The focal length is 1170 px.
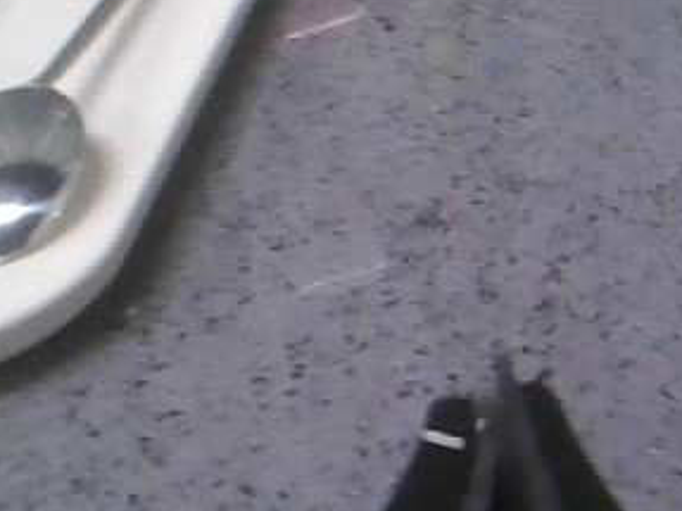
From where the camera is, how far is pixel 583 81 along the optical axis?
0.917ft

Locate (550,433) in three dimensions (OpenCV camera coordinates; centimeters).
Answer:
(1.8, 1.5, 10.2)

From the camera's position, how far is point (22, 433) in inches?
8.14

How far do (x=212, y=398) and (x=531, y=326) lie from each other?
58mm

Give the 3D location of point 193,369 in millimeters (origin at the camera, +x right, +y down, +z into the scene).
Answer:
(-26, 20, 214)

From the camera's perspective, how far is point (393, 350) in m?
0.212

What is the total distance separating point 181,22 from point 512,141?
0.351ft

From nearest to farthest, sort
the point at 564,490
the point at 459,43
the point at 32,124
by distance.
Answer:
the point at 564,490
the point at 32,124
the point at 459,43

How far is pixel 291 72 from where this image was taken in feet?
0.975

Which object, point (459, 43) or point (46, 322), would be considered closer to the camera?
point (46, 322)

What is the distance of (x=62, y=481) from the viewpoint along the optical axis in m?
0.197

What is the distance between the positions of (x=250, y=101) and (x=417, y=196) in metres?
0.060

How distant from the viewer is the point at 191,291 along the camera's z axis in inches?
9.13

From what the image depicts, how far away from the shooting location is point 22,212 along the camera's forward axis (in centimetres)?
24.6

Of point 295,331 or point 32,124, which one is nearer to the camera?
point 295,331

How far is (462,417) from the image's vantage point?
4.39 inches

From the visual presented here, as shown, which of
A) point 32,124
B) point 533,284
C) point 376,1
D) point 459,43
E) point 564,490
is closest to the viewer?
point 564,490

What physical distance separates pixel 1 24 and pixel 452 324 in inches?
6.95

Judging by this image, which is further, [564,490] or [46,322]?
[46,322]

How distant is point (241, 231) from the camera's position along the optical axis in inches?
9.66

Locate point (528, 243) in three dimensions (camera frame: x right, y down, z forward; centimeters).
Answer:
(3.8, -0.2, 23.3)

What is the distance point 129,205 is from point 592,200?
0.306ft

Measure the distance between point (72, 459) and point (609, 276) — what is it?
3.96 inches
